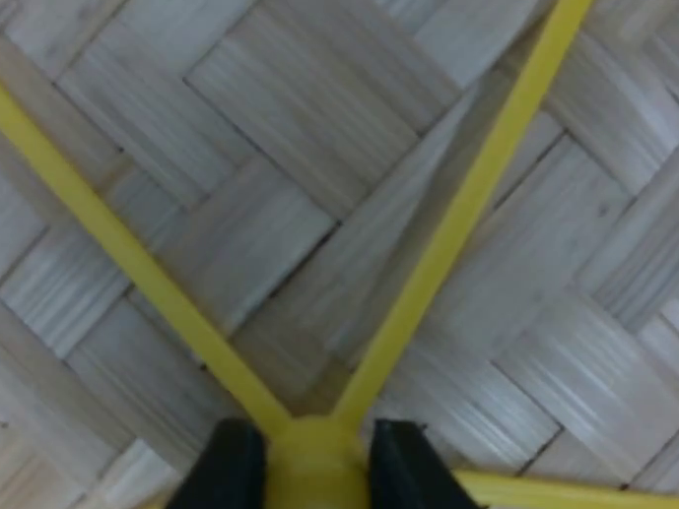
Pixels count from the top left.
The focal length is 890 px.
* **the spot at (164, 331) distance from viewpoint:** 5.2in.
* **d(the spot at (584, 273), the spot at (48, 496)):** 3.4in.
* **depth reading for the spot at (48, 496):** 5.2in.
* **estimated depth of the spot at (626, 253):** 5.2in.
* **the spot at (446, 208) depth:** 5.2in.
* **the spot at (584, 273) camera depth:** 5.2in.
